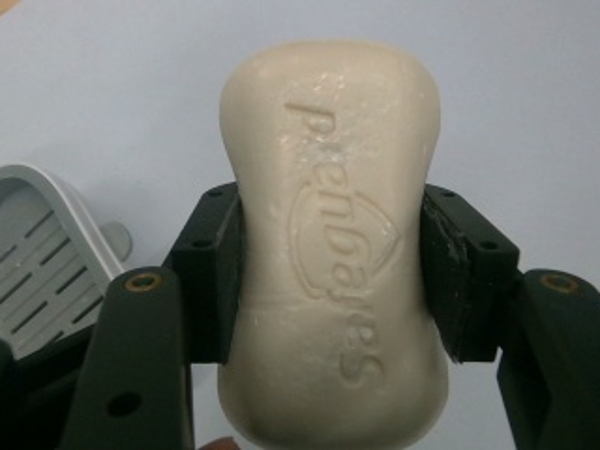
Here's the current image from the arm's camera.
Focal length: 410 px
Tell which is farther away: the spot at pixel x=27, y=19 or the grey slotted soap dish near x=14, y=254. Answer: the spot at pixel x=27, y=19
quick q: the spot at pixel x=430, y=44 farther from cam than the spot at pixel x=535, y=417? Answer: yes
How far is the spot at pixel x=224, y=216 from where the picture was taken? Roughly is fine. Say it as you would aloud. Answer: nine centimetres
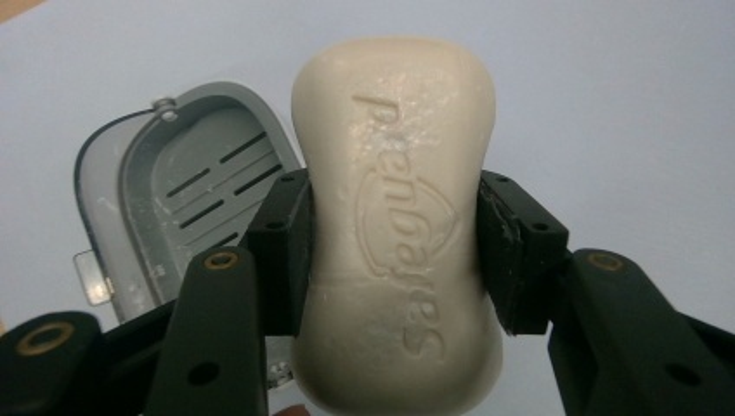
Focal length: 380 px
Tell which is farther away: the open soap dish near x=186, y=196 or the soap bar near x=394, y=215. Answer: the open soap dish
quick q: the spot at pixel x=186, y=240 farther from cam than the spot at pixel x=290, y=189? Answer: yes
How far is the spot at pixel x=363, y=293 from where the picture was taken? Roughly is fine. Say it as you would aloud. Answer: nine centimetres
